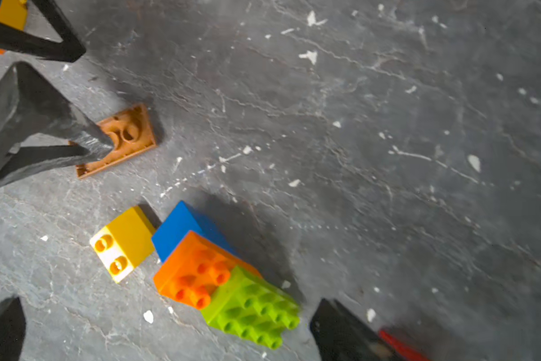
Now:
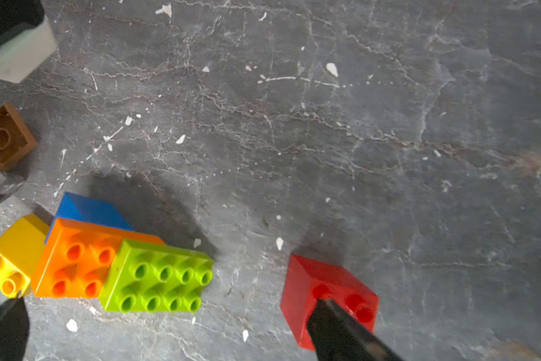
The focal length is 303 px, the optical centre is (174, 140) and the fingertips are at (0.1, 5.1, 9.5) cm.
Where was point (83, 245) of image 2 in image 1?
[208, 263]
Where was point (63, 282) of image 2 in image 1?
[183, 289]
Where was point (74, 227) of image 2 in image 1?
[204, 243]
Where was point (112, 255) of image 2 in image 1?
[226, 278]
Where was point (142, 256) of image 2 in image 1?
[251, 288]
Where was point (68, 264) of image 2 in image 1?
[190, 274]
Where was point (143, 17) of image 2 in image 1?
[286, 57]
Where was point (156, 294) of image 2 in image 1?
[249, 324]
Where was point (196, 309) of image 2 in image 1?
[275, 348]
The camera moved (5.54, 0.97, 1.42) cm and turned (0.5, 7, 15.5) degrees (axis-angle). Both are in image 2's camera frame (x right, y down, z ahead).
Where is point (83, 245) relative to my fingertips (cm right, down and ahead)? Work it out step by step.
Same point in image 1: (208, 263)
Lens distortion: small
Corrected for the turn = (208, 263) rotated by (-0.5, -7, -15.5) degrees = (203, 256)
Shift in x = 203 − 83 = 120 px
Pixels from centre = 203 − 174 = 29 px
Depth = (focal length × move right − pixels from centre × move ahead) ÷ shift = (303 × 5.54 − 29 × 1.42) ÷ 120 = (1678.62 − 41.18) ÷ 120 = 1637.44 ÷ 120 = 13.6 cm
Right of the camera ≈ -4.1 cm
Down from the camera ≈ 4.4 cm
From the fingertips = (right, down, depth) − fingertips = (-4.1, 4.4, 13.6) − (0.1, 5.1, 9.5) = (-4.2, -0.7, 4.1) cm
Would the fingertips close on that exact spot? no
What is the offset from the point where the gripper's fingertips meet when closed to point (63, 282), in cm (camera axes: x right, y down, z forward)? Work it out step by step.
Same point in image 1: (183, 289)
Lens distortion: small
Corrected for the turn = (183, 289) rotated by (-0.5, -7, -15.5) degrees = (186, 289)
Shift in x = 186 − 63 = 123 px
Pixels from centre = 186 − 174 = 12 px
Depth = (focal length × move right − pixels from centre × move ahead) ÷ shift = (303 × 5.54 − 12 × 1.42) ÷ 123 = (1678.62 − 17.04) ÷ 123 = 1661.58 ÷ 123 = 13.5 cm
Right of the camera ≈ -4.9 cm
Down from the camera ≈ 5.9 cm
From the fingertips = (right, down, depth) − fingertips = (-4.9, 5.9, 13.5) − (0.1, 5.1, 9.5) = (-5.0, 0.8, 4.0) cm
Would the fingertips close on that exact spot? no
